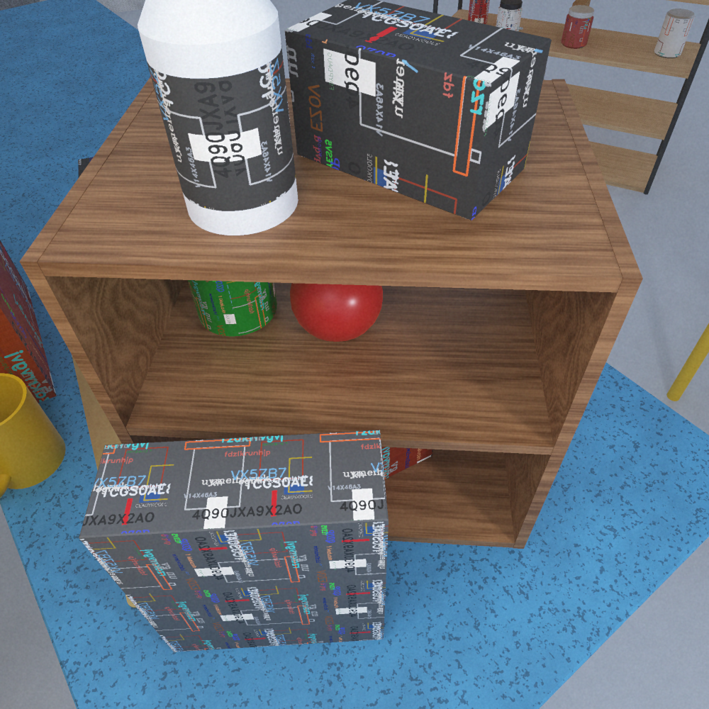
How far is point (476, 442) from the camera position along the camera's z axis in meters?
0.393

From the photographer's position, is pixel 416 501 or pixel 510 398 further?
pixel 416 501

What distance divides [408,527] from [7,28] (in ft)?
4.978

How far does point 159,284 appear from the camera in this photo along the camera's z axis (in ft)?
1.498

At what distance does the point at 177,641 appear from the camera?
0.436 m

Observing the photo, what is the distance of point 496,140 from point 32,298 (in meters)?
0.646

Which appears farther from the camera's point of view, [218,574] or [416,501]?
[416,501]

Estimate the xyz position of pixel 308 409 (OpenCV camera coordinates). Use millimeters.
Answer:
(-33, 39, 415)

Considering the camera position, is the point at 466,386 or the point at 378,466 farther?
the point at 466,386

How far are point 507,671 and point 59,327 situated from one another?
39.3 cm

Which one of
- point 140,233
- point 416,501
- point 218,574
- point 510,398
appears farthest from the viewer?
point 416,501

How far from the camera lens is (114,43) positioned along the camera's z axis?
4.246 feet

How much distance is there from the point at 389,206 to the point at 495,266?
73mm

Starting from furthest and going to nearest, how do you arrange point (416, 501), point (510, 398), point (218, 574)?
point (416, 501)
point (510, 398)
point (218, 574)

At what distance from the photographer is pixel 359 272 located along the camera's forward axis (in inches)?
11.45

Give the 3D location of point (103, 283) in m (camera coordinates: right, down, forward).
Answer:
(-0.157, -0.044, 0.370)

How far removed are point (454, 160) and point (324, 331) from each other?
168 millimetres

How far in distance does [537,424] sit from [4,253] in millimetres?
619

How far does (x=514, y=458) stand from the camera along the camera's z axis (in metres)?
0.510

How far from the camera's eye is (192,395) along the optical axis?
1.397ft

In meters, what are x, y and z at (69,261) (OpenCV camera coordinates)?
(-0.145, -0.047, 0.300)

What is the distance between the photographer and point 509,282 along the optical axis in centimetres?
28.9

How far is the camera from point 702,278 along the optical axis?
1633 millimetres
